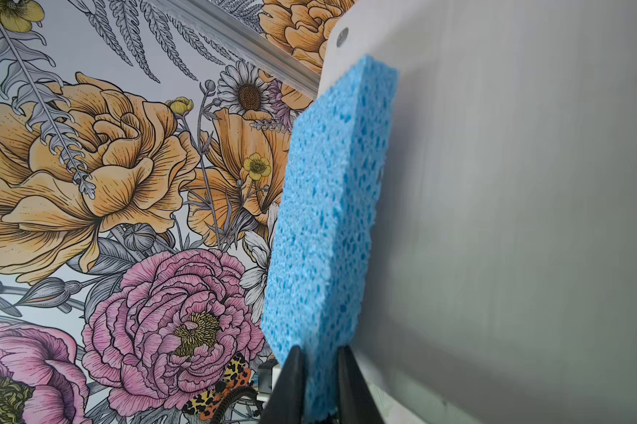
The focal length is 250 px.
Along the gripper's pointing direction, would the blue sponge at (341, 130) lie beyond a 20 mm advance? Yes
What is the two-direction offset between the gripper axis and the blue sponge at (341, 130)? 8 mm to the right / 73 mm up
